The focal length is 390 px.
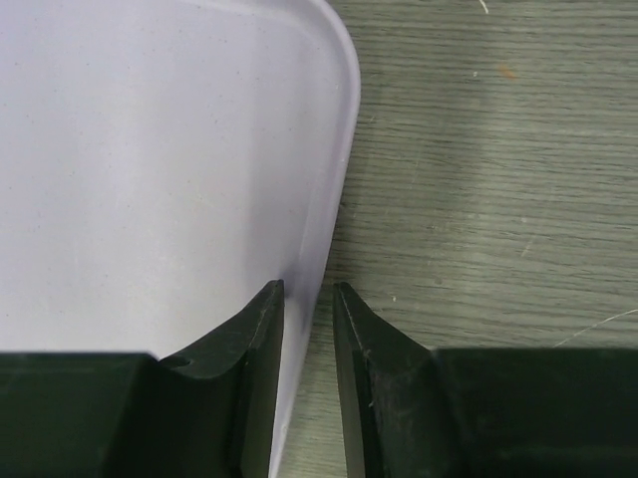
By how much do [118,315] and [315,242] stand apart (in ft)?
0.294

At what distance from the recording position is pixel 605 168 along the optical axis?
0.436 ft

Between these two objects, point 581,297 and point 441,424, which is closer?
point 441,424

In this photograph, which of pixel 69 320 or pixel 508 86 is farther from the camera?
pixel 69 320

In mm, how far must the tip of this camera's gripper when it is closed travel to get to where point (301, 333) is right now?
19

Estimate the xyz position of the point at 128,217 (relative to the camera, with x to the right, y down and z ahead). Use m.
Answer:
(-0.073, -0.010, 0.153)

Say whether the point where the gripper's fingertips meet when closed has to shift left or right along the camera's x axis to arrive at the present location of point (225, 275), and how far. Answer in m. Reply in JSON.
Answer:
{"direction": "left", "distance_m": 0.032}

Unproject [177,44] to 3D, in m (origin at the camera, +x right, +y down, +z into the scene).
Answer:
(-0.048, -0.070, 0.137)

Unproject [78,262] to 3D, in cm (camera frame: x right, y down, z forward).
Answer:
(-9.7, 0.8, 15.9)

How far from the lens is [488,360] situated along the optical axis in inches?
1.30

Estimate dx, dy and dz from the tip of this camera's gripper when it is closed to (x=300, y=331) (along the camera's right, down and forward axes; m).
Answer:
(-0.003, 0.017, 0.007)

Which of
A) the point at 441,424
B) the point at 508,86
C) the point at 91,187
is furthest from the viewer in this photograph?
the point at 91,187

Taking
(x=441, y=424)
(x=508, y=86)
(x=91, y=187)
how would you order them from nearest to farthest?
(x=441, y=424)
(x=508, y=86)
(x=91, y=187)

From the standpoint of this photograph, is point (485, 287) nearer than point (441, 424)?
No

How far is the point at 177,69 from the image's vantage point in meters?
0.138

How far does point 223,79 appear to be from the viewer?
0.137 meters

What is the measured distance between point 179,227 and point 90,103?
0.056m

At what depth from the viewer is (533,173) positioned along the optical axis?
13.5 centimetres

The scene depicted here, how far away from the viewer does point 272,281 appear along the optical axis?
0.142 m

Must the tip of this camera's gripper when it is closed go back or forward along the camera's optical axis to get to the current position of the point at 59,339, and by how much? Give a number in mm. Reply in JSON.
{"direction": "forward", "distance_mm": 19}

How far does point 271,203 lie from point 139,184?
0.170 feet

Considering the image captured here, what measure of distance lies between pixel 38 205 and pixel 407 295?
151 millimetres

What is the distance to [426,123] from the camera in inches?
5.33

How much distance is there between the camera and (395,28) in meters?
0.130

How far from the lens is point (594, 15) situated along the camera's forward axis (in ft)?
0.405

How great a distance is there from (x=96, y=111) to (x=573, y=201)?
176mm

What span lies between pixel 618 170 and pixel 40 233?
8.61 inches
